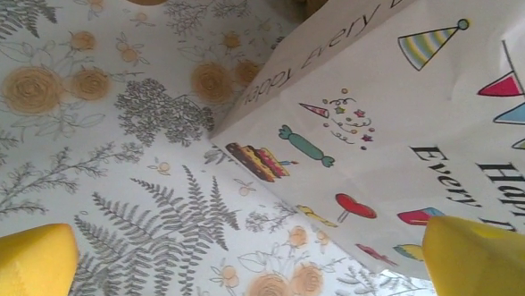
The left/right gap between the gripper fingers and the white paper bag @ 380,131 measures 7 centimeters to the right.
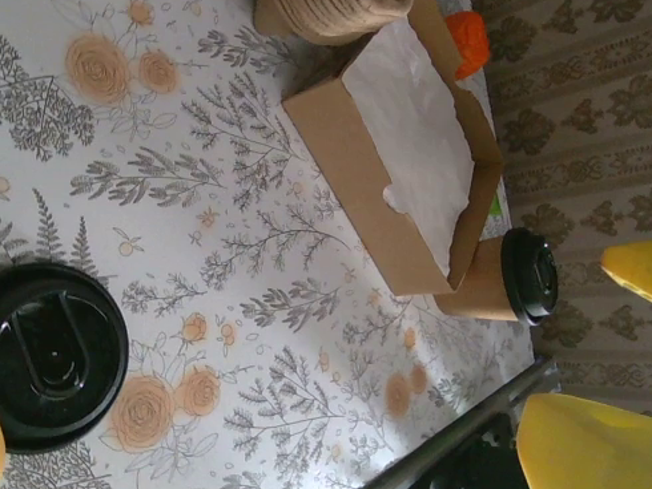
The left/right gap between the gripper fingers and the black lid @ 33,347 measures 10 centimeters to the left.
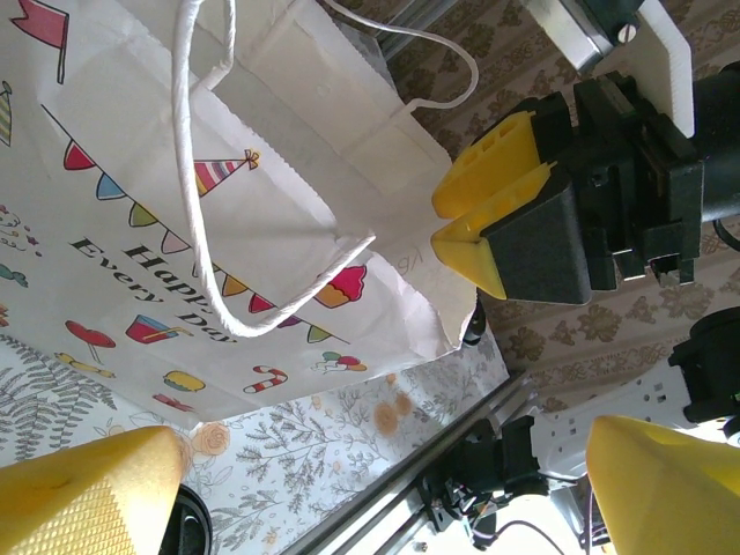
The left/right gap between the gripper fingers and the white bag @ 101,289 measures 14 centimeters to the left.
